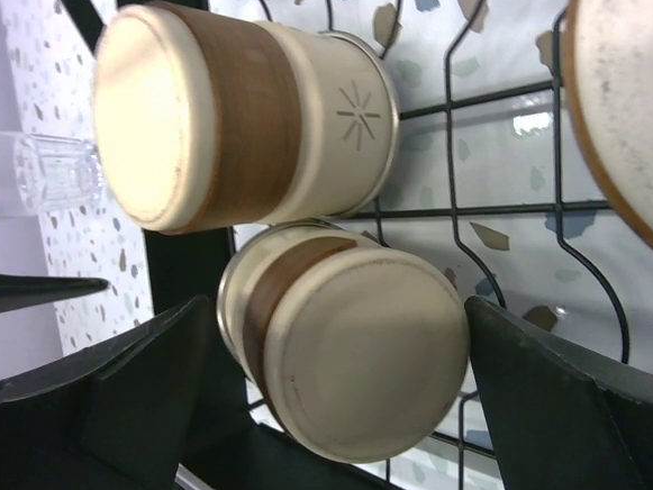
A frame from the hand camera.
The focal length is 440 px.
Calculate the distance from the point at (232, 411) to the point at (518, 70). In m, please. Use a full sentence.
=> Between the point at (232, 411) and the point at (518, 70), the distance is 0.224 m.
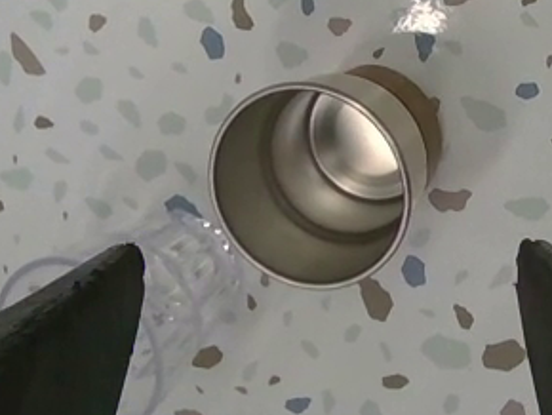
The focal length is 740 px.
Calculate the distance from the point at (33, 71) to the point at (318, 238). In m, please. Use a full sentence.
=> Between the point at (33, 71) and the point at (318, 238), the distance is 0.192 m.
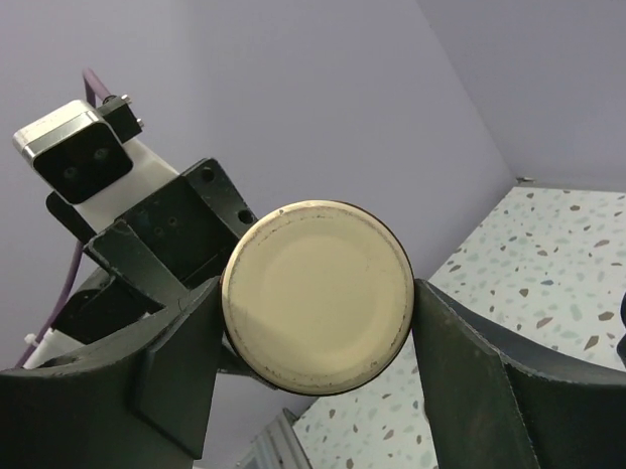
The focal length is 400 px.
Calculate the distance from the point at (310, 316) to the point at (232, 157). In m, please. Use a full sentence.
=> Between the point at (310, 316) and the point at (232, 157), the distance is 0.606 m.
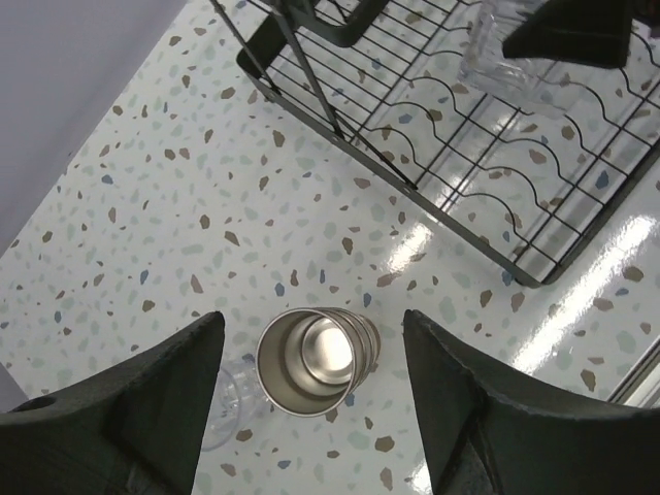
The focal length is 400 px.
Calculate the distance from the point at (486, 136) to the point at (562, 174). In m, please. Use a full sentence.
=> Between the point at (486, 136) and the point at (562, 174), the distance is 0.088 m.
